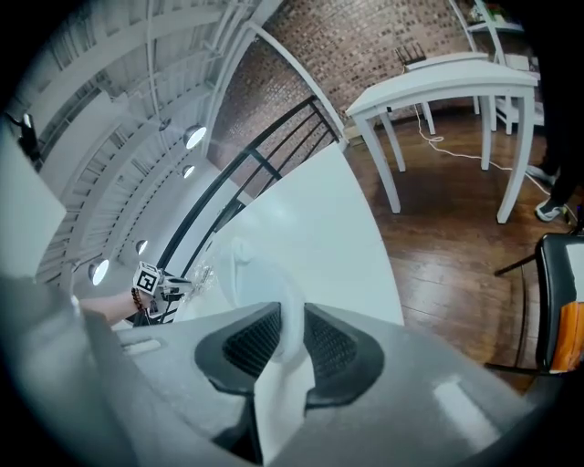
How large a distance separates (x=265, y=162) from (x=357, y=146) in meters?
1.510

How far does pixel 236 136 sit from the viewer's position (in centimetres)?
341.9

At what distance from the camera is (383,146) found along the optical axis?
140.1 cm

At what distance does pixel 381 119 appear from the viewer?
0.747 metres

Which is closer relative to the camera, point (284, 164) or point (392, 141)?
point (392, 141)

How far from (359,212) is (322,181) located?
0.432 ft

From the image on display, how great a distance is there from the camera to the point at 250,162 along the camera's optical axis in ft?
14.224

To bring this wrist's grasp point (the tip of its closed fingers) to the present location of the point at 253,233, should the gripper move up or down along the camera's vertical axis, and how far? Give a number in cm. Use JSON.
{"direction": "up", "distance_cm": 5.4}

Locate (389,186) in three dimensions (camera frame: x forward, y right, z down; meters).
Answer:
(0.738, 0.601, -0.301)

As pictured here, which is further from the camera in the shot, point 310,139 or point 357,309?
point 310,139

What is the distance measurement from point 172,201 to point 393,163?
7078 mm

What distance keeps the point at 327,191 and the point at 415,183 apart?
1.170m

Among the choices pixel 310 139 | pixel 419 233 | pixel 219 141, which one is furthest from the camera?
pixel 219 141

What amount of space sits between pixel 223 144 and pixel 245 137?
1.353 metres

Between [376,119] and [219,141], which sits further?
[219,141]

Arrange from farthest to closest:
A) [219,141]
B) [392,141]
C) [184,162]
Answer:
[184,162], [219,141], [392,141]

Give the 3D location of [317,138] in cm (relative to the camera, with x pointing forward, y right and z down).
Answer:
(246.1, 48.5, -196.8)

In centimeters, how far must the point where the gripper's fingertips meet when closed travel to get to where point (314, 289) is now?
4.7

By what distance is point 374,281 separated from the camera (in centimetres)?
10.7

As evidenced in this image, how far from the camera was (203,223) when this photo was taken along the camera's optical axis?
18.294 ft

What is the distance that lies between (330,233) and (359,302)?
0.294 feet

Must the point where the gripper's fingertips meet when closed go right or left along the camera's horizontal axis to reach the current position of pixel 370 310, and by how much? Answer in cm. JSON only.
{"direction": "right", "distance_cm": 7.1}

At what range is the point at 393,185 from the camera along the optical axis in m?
0.736

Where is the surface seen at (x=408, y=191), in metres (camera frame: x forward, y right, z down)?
(0.878, 0.909, -0.344)

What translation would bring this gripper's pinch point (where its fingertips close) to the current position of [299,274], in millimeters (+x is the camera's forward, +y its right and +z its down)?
(61, 15, -4)

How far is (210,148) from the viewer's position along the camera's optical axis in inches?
179.24

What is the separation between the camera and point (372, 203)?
108.3cm
